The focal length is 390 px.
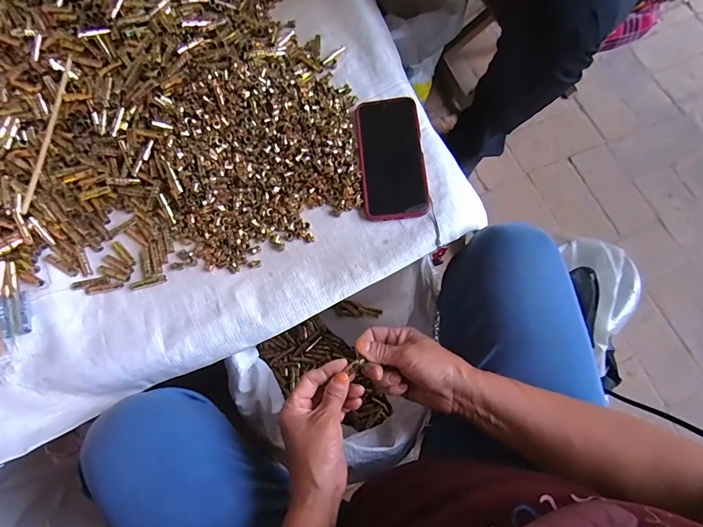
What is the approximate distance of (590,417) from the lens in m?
0.347

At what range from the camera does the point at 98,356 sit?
1.438ft

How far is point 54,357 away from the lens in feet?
1.441

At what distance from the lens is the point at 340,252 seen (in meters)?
0.474

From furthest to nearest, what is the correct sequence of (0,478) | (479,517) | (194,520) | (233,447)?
(0,478)
(233,447)
(194,520)
(479,517)

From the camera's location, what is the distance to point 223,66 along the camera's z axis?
47.6 centimetres

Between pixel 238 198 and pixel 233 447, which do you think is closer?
pixel 233 447

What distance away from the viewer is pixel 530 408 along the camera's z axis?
0.364 metres

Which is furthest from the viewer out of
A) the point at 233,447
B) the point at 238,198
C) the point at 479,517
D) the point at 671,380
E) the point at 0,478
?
the point at 671,380

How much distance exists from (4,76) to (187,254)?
0.321 meters

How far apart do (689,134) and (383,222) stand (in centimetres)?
95.4

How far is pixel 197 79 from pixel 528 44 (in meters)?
0.441

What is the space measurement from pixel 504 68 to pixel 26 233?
27.14 inches

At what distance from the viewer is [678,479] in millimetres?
306

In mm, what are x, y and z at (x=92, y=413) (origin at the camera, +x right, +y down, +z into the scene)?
(-297, 171, 446)

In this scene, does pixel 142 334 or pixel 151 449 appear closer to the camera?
pixel 151 449

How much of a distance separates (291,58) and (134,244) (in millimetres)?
318

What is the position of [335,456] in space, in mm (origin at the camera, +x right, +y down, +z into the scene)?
(-16, 181, 368)

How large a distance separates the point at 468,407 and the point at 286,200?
310 millimetres

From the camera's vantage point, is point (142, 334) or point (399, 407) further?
point (399, 407)

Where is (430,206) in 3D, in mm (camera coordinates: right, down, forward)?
(97, -71, 480)

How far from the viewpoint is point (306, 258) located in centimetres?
47.5

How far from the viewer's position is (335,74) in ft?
1.738
